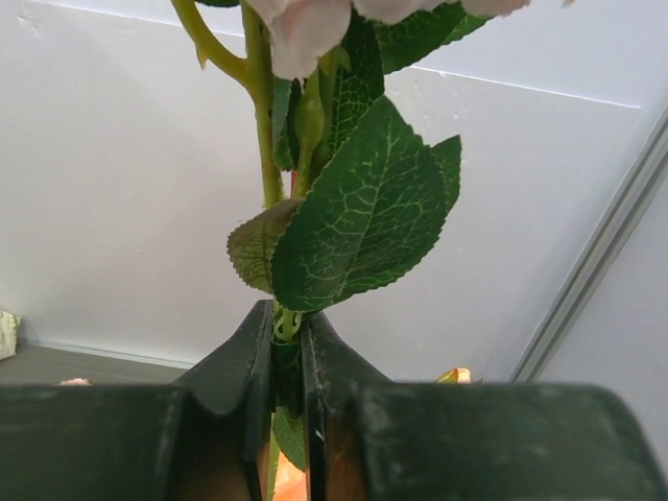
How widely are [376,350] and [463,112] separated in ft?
1.428

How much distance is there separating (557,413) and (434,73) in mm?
623

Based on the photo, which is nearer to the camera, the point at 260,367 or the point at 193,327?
the point at 260,367

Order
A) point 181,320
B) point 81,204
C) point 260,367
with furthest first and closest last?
1. point 181,320
2. point 81,204
3. point 260,367

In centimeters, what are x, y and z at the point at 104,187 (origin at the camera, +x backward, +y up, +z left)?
(-66.2, 9.7, 35.1)

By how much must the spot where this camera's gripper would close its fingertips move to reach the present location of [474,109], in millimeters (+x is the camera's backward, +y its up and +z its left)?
(-471, 208, -201)

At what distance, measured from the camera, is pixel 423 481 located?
30 millimetres

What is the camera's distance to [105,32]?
0.558 meters

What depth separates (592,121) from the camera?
62.9 centimetres

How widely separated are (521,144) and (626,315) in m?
0.272

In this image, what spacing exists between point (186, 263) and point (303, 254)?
0.684 m

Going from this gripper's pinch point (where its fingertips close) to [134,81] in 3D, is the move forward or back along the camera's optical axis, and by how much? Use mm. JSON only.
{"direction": "forward", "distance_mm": 441}

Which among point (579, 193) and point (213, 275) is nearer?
point (579, 193)

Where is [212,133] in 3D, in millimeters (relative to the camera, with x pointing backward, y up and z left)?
(-627, 166, 172)

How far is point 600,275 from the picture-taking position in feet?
2.311

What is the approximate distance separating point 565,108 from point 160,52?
1.757 feet

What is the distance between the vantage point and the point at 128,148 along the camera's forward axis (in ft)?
2.078

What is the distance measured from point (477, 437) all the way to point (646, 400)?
69.5cm

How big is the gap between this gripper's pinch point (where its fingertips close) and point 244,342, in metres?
0.047

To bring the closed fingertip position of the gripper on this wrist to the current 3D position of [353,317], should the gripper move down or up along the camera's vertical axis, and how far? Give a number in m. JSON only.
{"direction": "down", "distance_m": 0.098}

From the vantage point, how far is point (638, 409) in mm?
598

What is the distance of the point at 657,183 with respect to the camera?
0.635 metres

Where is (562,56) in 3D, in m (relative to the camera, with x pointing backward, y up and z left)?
(-0.587, 0.241, -0.282)

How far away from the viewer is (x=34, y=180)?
654 millimetres

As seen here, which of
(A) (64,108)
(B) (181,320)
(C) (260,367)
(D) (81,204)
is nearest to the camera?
(C) (260,367)

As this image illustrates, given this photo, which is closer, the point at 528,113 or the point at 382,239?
the point at 382,239

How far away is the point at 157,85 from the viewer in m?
0.592
